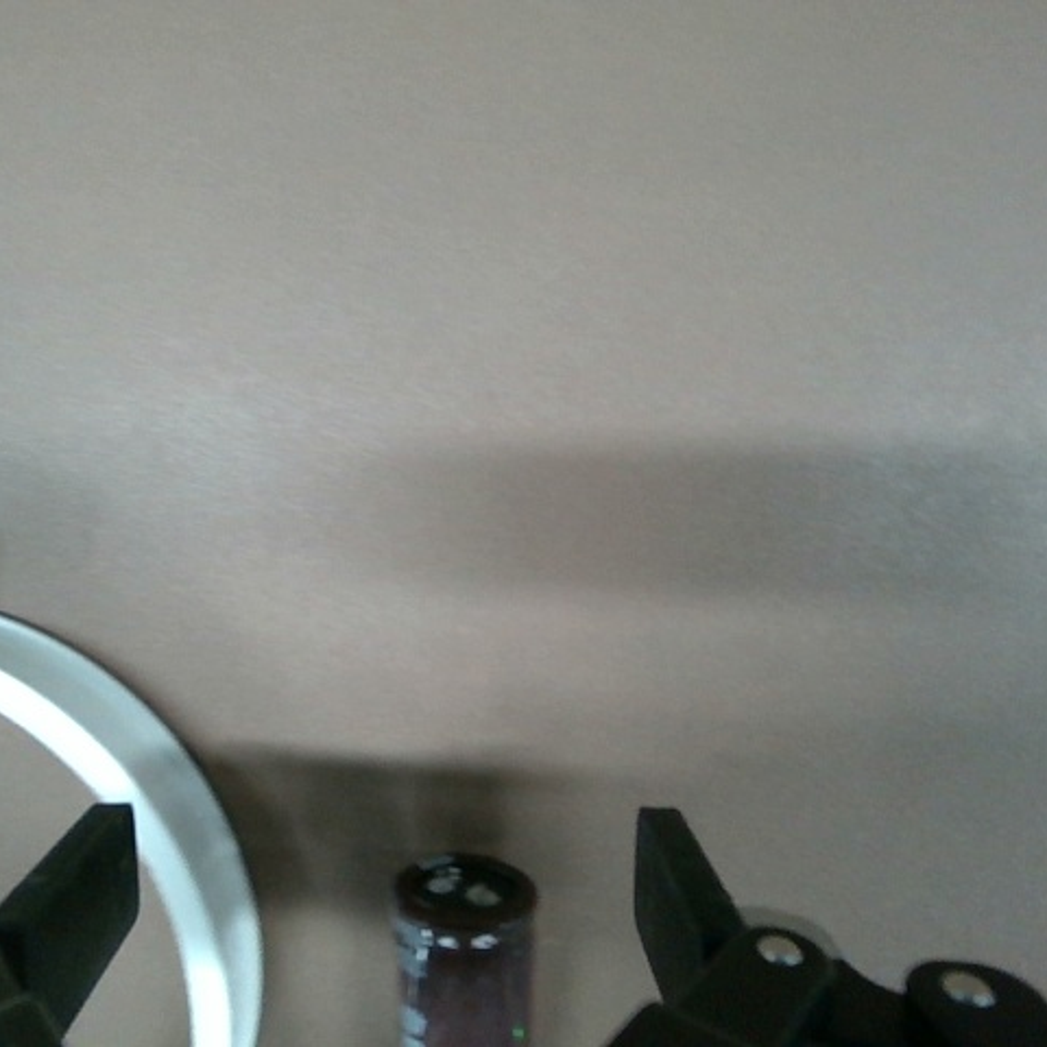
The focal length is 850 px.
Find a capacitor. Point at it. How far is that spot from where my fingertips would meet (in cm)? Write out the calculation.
Where the fingertips would meet: pixel (385, 852), depth ≈ 16.4 cm
Capacitor: pixel (463, 906), depth ≈ 16.6 cm
Ahead = object depth - fingertip depth = 16.6 - 16.4 = 0.2 cm
Right of the fingertips ≈ 1.5 cm
Down from the fingertips ≈ 1.1 cm
Total distance = √(ahead² + right² + down²) = √(0.2² + 1.5² + 1.1²) = 1.9 cm
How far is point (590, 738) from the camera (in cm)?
17.8
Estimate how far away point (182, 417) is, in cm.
18.2
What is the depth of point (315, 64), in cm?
17.4
